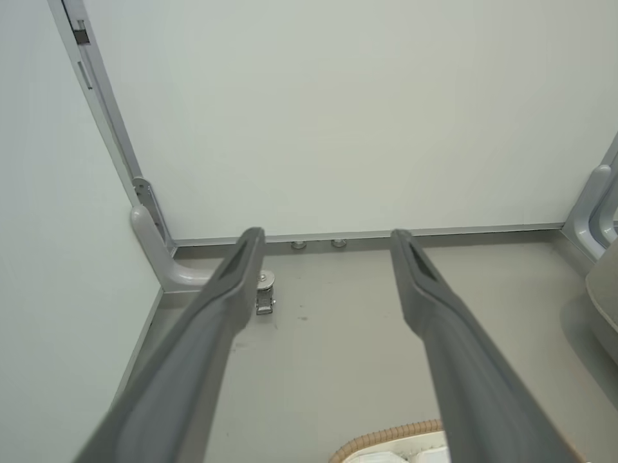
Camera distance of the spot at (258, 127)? It's about 0.556 metres away.
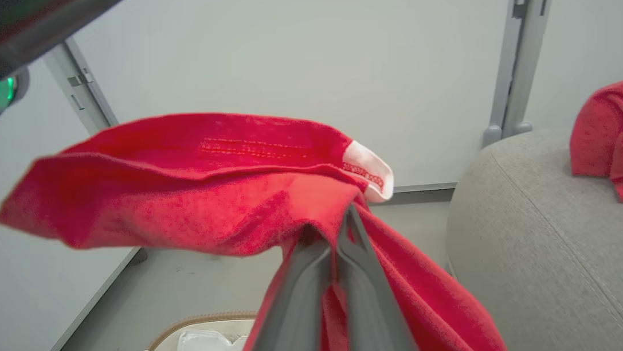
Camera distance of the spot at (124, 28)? It's about 0.643 metres away.
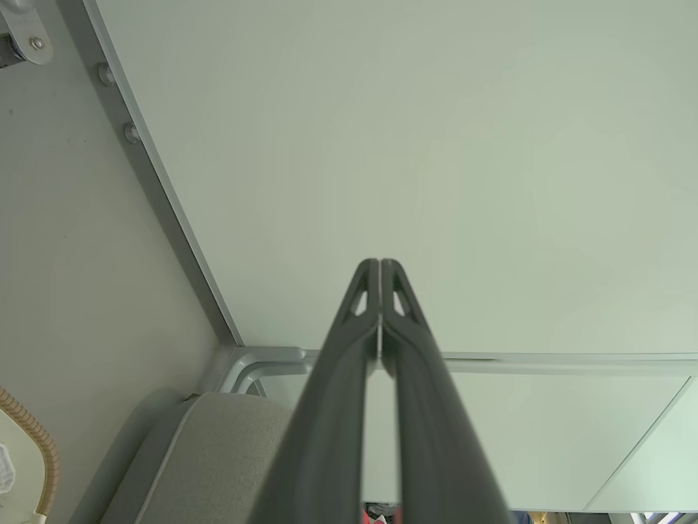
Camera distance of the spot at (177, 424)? It's about 0.647 metres away.
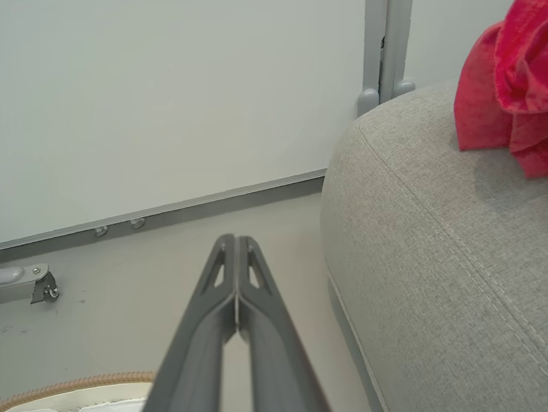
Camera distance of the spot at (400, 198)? It's about 0.303 metres away.
